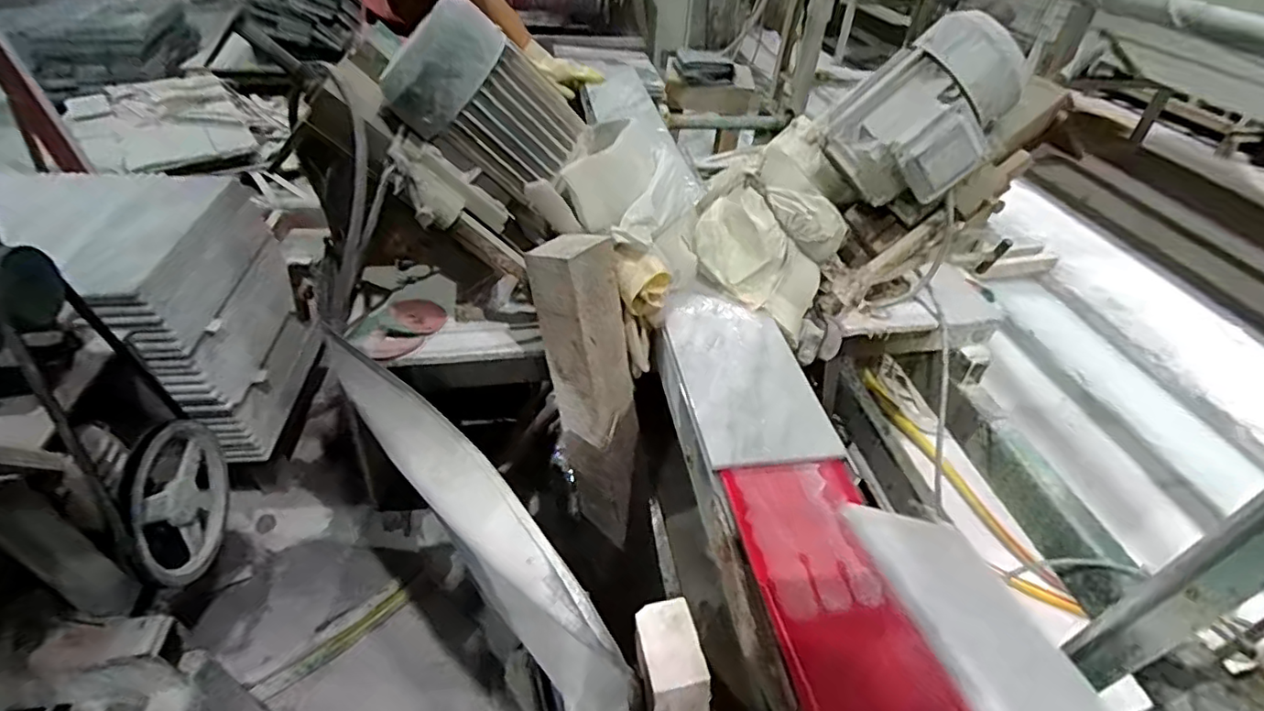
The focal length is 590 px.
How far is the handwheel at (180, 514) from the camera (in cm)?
73.0
